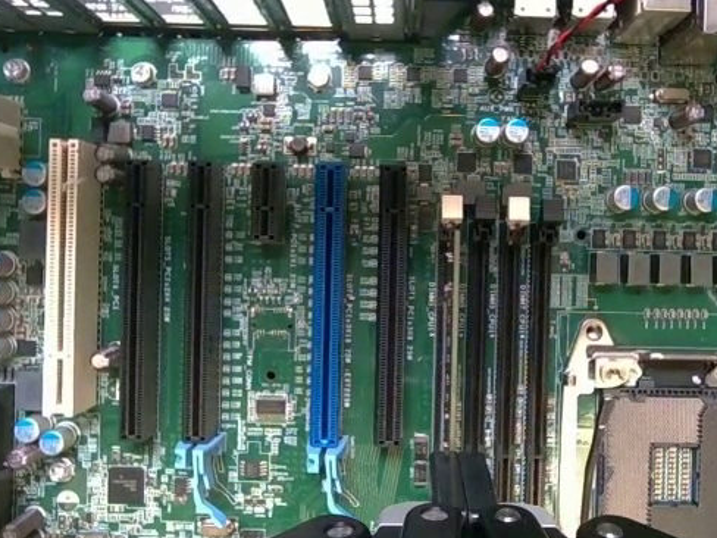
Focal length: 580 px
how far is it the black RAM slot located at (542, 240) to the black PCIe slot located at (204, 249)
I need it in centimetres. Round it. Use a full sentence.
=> The black RAM slot located at (542, 240) and the black PCIe slot located at (204, 249) are 11 centimeters apart.
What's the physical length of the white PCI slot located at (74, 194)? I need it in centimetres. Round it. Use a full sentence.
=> Lengthwise, the white PCI slot located at (74, 194) comes in at around 9 centimeters.
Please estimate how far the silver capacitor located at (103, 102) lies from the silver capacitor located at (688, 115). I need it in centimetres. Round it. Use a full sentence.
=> The silver capacitor located at (103, 102) and the silver capacitor located at (688, 115) sit about 19 centimeters from each other.
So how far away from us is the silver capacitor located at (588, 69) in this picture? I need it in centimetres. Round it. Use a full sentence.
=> The distance from the camera to the silver capacitor located at (588, 69) is 18 centimeters.
